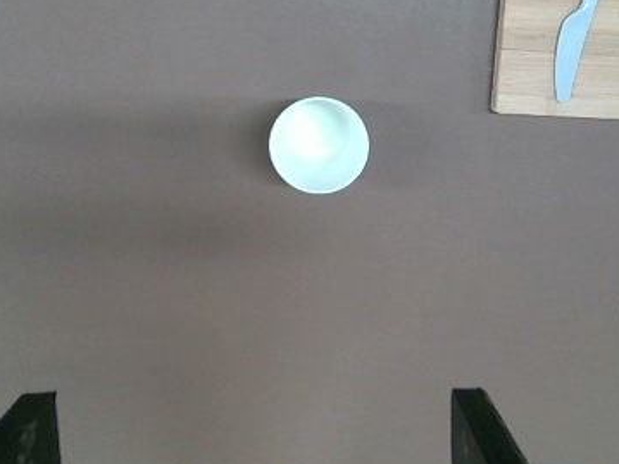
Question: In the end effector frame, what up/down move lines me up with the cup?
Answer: Up 0.030 metres

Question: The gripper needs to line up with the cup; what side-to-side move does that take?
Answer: Right 0.033 metres

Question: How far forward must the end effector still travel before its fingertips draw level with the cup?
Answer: 0.418 metres

